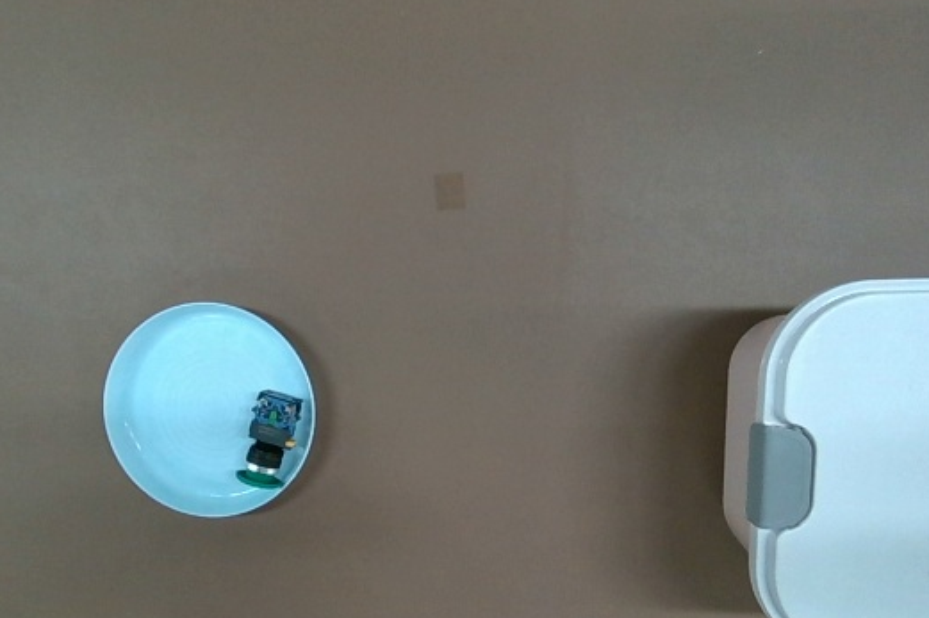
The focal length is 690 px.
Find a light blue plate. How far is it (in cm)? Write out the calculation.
Position in the image: (189, 371)
Opposite edges: (209, 303), (209, 515)
Span in pixels = 515 - 303 = 212 px
True span ≈ 18.3 cm
Distance = focal length × true span / span in pixels = 690 × 18.3 / 212 = 59.6 cm
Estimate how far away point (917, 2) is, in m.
0.523
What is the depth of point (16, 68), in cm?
58.4
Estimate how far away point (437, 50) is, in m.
0.555
